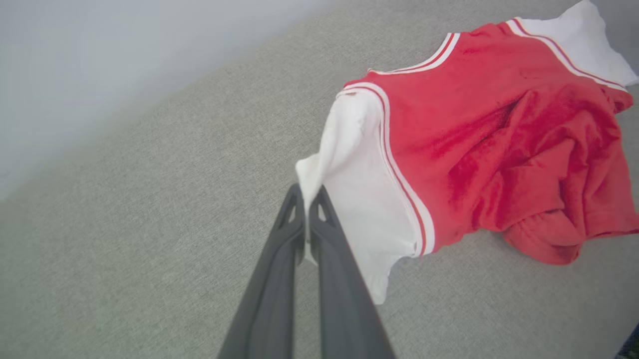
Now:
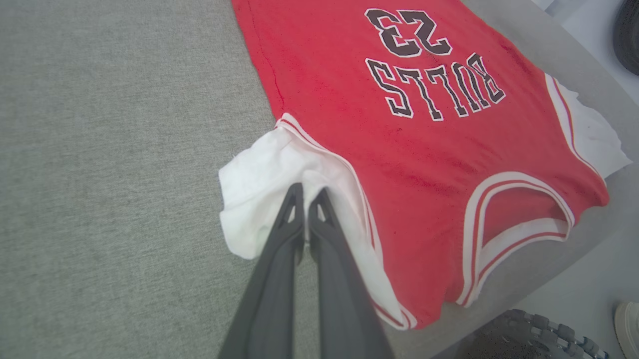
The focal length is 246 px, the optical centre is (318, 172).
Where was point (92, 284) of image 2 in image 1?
out of view
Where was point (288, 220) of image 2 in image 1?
on the gripper
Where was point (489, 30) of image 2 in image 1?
[520, 51]
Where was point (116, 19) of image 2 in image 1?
[188, 246]
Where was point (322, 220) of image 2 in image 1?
on the gripper
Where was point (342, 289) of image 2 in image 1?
on the gripper
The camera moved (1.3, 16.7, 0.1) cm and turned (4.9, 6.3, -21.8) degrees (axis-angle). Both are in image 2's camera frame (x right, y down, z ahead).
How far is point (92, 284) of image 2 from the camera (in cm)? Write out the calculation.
Match in image 1: out of view, so can't triangulate
Depth by eye ≈ 12.9 cm
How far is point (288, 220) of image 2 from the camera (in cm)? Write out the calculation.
Match in image 1: it moves with the camera, so can't triangulate
Depth by eye ≈ 8.4 cm
